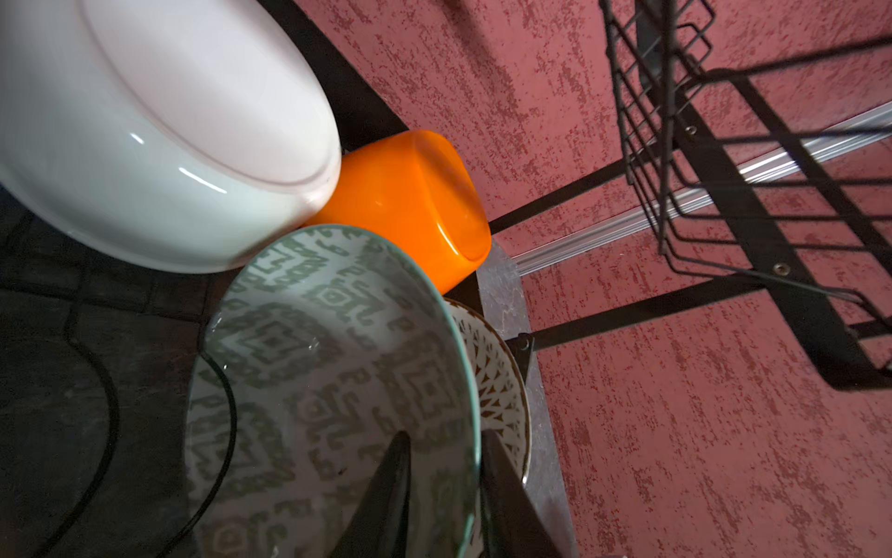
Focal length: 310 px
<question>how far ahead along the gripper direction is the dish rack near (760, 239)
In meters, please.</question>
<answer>about 0.093 m</answer>
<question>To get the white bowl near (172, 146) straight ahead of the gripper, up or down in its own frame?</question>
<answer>up</answer>
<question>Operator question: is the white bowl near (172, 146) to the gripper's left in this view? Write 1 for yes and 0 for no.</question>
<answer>1</answer>
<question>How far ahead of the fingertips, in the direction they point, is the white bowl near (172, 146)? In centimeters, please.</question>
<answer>about 3.2 cm</answer>
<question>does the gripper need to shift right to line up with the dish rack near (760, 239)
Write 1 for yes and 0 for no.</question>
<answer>1</answer>
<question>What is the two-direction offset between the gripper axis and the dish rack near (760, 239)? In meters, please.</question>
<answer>right by 0.173 m, up by 0.026 m</answer>
